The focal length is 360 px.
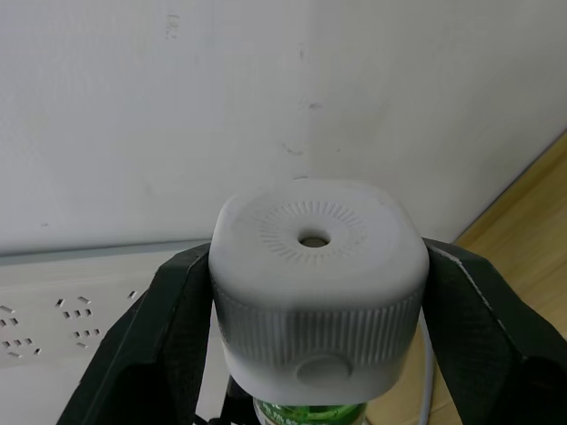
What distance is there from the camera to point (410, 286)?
0.078 meters

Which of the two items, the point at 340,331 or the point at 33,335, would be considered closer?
the point at 340,331

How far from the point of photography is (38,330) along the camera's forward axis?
27.8 cm

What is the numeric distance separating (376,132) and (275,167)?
6.9 cm

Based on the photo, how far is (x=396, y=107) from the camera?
216 mm

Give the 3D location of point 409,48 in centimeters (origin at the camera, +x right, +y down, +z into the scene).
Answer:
(6.8, -8.8, 19.0)

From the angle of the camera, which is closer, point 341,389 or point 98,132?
point 341,389

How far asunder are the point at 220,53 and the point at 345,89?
72mm

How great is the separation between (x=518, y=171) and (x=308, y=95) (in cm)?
17.7

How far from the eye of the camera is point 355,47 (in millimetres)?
185

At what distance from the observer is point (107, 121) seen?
19.2 cm

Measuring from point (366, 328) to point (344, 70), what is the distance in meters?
0.156

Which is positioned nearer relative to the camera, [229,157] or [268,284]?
[268,284]

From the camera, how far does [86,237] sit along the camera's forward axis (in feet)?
0.795

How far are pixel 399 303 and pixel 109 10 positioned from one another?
6.62 inches

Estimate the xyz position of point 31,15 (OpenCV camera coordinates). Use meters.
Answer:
(-0.109, -0.085, 0.151)

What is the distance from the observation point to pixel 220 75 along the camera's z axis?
18.5 centimetres

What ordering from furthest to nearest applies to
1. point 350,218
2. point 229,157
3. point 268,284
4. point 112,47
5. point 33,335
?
point 33,335 > point 229,157 > point 112,47 > point 350,218 > point 268,284

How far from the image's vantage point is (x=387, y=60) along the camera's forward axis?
0.193 metres

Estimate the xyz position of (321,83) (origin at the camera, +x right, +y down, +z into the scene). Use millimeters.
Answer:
(21, -72, 197)

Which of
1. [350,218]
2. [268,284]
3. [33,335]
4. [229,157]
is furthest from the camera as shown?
[33,335]

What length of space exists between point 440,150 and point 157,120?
0.619 feet

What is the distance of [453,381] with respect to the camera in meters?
0.076
